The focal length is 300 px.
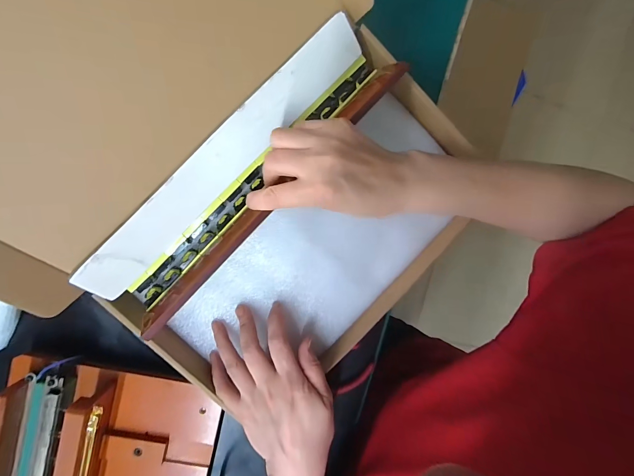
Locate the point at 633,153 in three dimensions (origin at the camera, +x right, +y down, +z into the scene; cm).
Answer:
(119.1, -31.7, 112.9)

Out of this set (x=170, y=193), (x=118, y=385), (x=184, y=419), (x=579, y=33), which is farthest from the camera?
(x=579, y=33)

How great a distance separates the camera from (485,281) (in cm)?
75.8

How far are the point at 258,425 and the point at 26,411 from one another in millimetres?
208

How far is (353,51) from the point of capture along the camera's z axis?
279 millimetres

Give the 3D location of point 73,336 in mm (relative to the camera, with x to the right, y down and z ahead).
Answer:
(-257, 104, 317)

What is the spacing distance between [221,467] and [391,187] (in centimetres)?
35.7

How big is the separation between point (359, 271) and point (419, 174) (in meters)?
0.121

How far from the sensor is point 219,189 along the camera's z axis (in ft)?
0.916

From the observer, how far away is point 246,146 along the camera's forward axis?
0.896 ft

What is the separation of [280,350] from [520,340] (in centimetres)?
20.2

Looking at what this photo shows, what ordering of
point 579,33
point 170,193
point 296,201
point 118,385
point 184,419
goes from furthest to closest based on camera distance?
point 579,33 → point 184,419 → point 118,385 → point 170,193 → point 296,201

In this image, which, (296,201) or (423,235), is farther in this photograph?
(423,235)

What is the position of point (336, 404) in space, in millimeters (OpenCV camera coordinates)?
(23, 200, 361)

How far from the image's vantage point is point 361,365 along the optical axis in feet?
1.130

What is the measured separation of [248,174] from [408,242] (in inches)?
6.98

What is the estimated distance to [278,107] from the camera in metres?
0.269

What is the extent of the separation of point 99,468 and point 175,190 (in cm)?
28.9

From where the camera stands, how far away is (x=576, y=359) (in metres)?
0.205

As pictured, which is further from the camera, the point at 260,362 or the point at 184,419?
the point at 184,419

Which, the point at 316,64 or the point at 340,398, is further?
the point at 340,398

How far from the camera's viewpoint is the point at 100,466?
30.1 centimetres

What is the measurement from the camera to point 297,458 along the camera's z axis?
26.6 centimetres
